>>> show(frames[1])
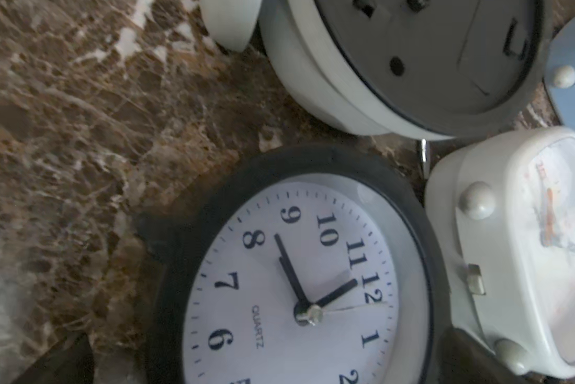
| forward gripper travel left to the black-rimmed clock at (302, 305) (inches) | 0.6 |
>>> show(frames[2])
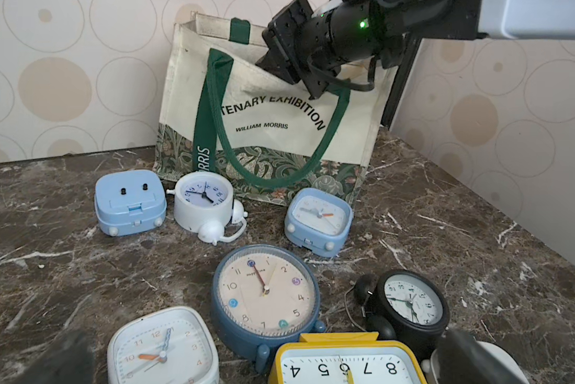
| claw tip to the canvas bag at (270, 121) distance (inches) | 16.4 |
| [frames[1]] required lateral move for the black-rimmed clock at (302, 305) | right |
